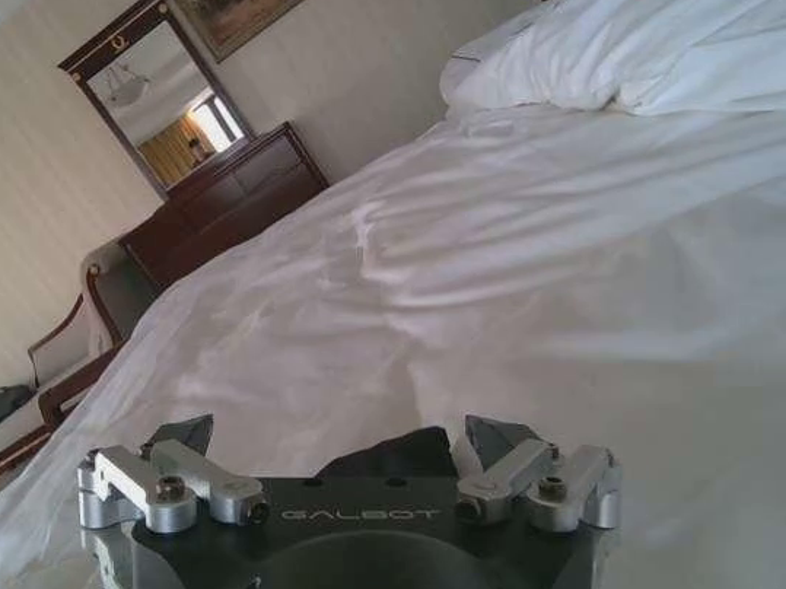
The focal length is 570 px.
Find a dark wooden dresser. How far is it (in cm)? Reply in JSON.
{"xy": [266, 177], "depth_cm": 310.8}
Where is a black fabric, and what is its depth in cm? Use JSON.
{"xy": [3, 401], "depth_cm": 350.1}
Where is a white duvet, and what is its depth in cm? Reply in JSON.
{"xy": [567, 271], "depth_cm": 41.3}
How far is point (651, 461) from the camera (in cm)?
23.7
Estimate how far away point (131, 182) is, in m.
3.573
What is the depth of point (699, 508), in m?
0.208
